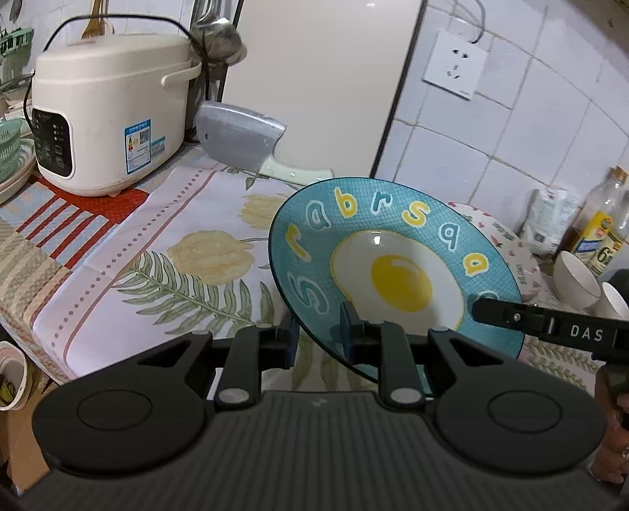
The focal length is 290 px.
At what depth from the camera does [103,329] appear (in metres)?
0.199

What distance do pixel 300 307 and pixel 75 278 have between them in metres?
0.247

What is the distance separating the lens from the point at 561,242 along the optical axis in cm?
46.1

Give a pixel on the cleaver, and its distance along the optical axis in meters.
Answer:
(240,137), 0.426 meters

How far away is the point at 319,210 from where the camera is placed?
0.769 feet

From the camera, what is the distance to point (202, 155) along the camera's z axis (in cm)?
44.5

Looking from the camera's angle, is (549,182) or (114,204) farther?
(549,182)

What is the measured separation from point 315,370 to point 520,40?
541 millimetres

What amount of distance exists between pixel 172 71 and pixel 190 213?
0.643ft

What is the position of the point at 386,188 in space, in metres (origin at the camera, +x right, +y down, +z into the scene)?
(0.065, -0.056, 0.268)

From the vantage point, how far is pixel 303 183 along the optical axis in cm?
43.4

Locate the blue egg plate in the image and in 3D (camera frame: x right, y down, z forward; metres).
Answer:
(392, 270), at (0.060, 0.018, 0.229)

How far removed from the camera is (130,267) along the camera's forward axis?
0.254 metres

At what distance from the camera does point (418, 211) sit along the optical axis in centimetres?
26.5

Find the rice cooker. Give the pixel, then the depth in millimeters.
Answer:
[105, 118], 244 millimeters

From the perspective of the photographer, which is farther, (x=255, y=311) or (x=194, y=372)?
(x=255, y=311)

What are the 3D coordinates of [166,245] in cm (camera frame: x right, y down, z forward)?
(-16.2, -0.2, 28.8)

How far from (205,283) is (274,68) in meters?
0.324

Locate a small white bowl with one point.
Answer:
[577,279]

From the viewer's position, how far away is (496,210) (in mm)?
482

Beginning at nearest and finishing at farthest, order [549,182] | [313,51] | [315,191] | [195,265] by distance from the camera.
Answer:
1. [315,191]
2. [195,265]
3. [313,51]
4. [549,182]

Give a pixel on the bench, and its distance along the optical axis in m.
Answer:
[165, 258], 0.276 m
